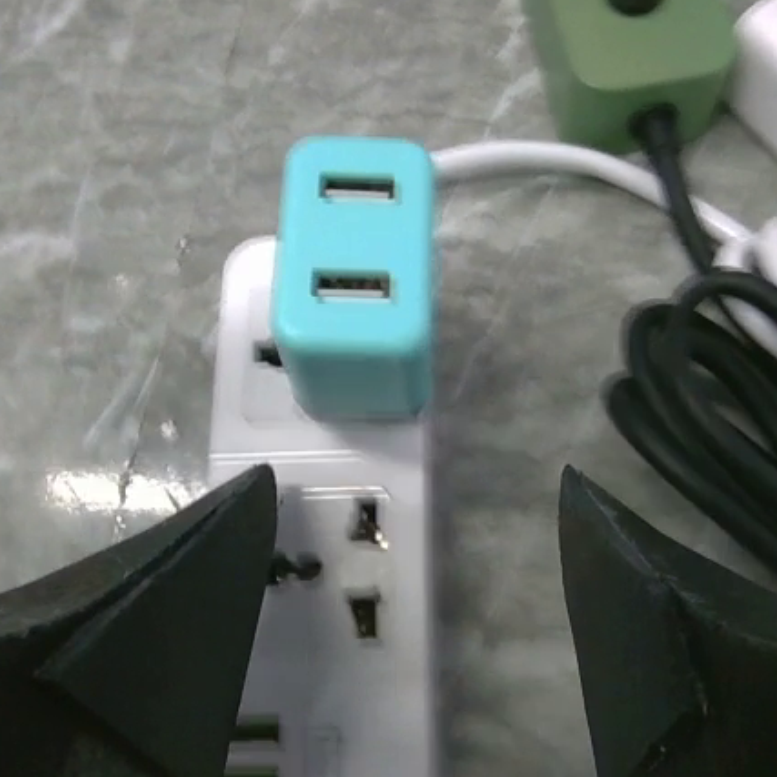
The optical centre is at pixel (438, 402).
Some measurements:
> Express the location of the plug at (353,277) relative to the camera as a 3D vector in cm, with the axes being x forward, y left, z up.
(12.6, 1.5, 2.2)
